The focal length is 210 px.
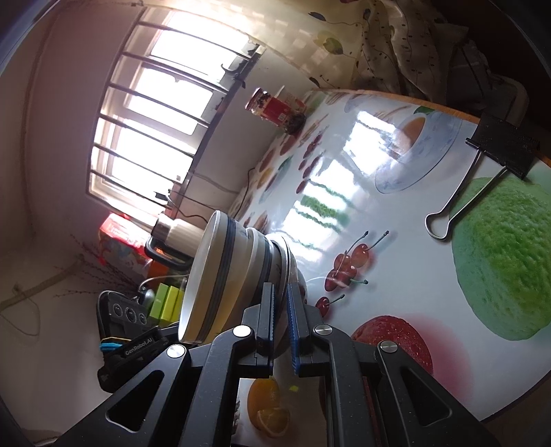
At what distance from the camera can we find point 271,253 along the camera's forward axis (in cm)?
13.7

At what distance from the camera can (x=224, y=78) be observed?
0.606 meters

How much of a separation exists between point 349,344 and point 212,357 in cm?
4.8

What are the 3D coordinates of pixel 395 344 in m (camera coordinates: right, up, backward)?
(0.045, -0.042, -0.062)

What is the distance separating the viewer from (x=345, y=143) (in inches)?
9.24

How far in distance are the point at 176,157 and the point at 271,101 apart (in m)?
0.512

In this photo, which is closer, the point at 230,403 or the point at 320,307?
the point at 230,403

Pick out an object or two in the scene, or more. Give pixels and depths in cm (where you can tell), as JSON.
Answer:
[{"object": "binder clip", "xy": [496, 152]}, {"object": "kettle", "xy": [173, 234], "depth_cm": 64.7}]

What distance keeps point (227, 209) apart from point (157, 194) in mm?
346

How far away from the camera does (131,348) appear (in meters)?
0.144

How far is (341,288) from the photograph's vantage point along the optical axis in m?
0.152

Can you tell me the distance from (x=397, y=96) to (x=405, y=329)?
229mm

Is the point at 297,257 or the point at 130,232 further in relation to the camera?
the point at 130,232

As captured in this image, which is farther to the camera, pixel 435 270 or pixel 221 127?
pixel 221 127

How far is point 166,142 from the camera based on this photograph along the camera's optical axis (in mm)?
689

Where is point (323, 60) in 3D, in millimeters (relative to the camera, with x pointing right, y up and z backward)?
(122, 441, -393)

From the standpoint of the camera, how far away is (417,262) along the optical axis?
0.337 ft

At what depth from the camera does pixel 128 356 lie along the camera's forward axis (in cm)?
13.9
